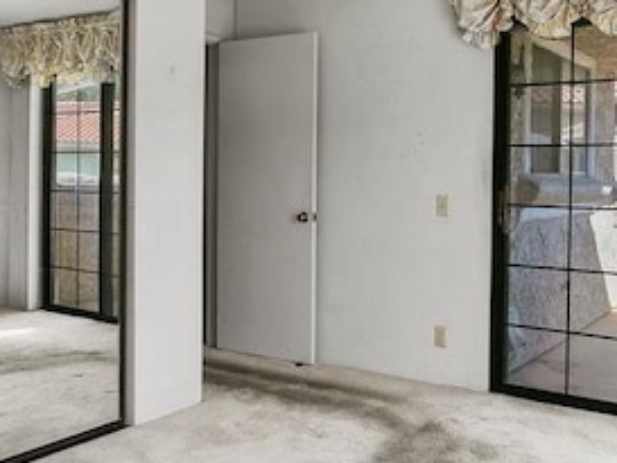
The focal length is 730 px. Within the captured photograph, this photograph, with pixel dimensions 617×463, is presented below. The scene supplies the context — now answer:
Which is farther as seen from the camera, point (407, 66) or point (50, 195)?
point (407, 66)

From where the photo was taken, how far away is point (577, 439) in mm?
3262

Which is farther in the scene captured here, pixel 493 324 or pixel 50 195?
pixel 493 324

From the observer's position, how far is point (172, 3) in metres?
3.52

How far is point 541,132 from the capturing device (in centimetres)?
374

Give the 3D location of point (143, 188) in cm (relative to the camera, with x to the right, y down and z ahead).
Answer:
(-76, -21, 346)

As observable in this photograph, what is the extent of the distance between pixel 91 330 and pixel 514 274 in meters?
2.13

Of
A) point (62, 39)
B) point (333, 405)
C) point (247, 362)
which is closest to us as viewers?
point (62, 39)

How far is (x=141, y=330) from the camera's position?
139 inches

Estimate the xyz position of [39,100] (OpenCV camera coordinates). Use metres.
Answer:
(-1.12, -0.56, 3.13)

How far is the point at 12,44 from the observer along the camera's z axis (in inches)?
118

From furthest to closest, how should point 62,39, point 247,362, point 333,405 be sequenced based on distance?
point 247,362 → point 333,405 → point 62,39

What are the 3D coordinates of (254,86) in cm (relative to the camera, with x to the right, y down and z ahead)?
(-34, -92, 460)

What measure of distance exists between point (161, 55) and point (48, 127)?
2.12 ft

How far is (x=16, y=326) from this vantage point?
10.5 feet

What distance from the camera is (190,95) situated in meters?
3.65

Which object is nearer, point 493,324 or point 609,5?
point 609,5

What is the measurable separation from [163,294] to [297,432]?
900mm

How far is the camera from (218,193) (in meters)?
4.89

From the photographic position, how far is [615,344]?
363 cm

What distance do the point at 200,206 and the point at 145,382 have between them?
0.87 metres

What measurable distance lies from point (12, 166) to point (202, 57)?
3.58ft

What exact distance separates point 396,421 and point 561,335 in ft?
3.27
